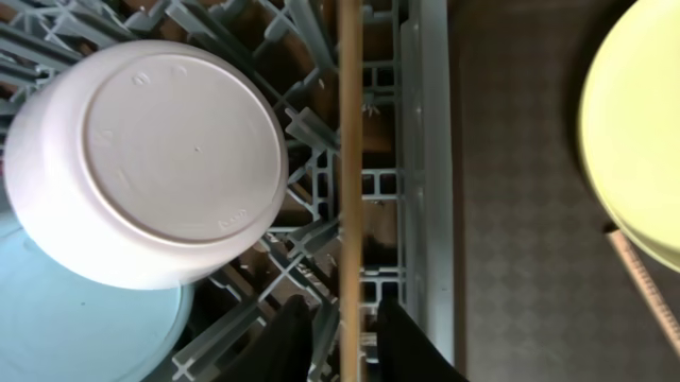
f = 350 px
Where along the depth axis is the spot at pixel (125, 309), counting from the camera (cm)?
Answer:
16.0 cm or so.
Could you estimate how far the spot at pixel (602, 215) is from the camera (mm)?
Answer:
211 mm from the camera.
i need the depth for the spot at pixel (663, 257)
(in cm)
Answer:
Around 19.8 cm.
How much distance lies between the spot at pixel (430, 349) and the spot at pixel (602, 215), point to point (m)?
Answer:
Just about 0.206 m.
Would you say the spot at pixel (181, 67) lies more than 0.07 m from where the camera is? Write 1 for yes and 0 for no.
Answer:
1
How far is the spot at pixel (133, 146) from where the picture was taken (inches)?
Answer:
Looks like 4.9 in.
